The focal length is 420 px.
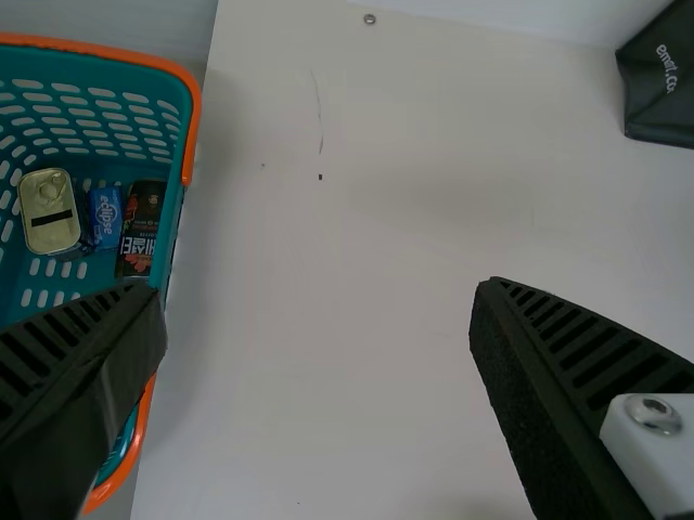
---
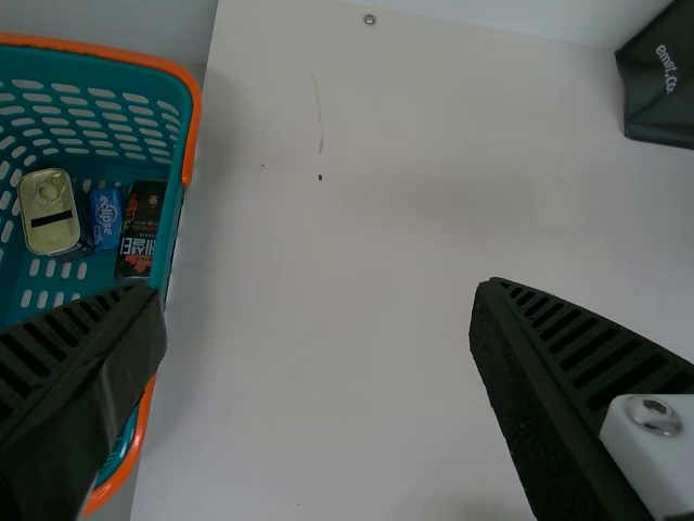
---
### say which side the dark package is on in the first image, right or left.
left

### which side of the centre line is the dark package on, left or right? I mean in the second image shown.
right

